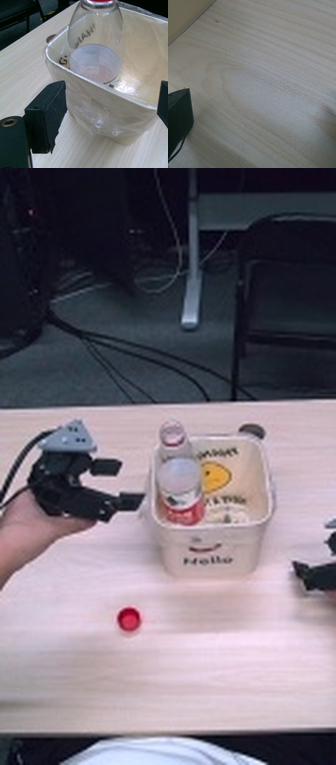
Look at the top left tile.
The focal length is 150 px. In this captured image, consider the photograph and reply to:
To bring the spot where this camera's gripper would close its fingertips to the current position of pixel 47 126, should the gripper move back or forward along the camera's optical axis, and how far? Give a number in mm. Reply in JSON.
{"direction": "back", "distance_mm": 39}

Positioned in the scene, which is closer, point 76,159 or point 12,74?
point 76,159

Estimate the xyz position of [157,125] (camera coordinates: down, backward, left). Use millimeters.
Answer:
(77, -266, -135)

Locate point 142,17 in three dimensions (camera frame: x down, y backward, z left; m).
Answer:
(-0.104, -0.230, -0.092)

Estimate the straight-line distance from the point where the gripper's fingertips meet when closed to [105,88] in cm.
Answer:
3.4

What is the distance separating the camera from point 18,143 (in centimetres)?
5.8

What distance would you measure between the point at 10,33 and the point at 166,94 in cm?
164.9

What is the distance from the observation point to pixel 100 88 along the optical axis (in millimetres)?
148

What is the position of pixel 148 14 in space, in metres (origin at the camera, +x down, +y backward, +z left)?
(-0.109, -0.226, -0.101)

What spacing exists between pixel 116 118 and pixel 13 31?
5.260 ft

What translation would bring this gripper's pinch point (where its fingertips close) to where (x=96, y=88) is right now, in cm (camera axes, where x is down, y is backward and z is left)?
(-0.3, -4.0, 0.9)

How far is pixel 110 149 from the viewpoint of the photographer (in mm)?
248

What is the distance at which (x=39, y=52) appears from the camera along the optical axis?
0.40 metres

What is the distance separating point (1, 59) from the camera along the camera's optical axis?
0.39m

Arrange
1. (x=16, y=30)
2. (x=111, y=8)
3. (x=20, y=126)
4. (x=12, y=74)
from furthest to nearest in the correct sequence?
(x=16, y=30)
(x=12, y=74)
(x=111, y=8)
(x=20, y=126)

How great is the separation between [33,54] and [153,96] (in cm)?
30.2

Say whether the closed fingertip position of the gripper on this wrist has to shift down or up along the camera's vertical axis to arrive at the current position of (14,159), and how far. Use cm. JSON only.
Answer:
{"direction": "down", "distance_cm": 1.7}

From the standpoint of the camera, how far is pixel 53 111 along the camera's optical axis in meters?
0.08

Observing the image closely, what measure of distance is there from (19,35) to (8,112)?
135.5 centimetres

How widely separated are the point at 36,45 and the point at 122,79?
9.88 inches

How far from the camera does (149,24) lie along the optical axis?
0.752 ft

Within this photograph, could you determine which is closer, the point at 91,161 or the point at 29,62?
the point at 91,161

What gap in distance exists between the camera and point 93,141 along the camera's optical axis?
0.846 ft

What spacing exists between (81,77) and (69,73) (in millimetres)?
15

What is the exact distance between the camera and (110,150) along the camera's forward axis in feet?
0.81

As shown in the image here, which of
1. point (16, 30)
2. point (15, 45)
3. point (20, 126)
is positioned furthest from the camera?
point (16, 30)

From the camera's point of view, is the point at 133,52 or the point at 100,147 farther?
the point at 133,52
